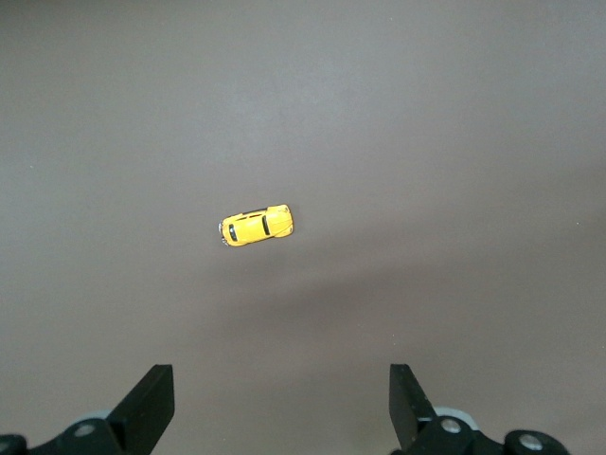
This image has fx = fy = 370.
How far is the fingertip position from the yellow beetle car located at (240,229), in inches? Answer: 15.2 inches
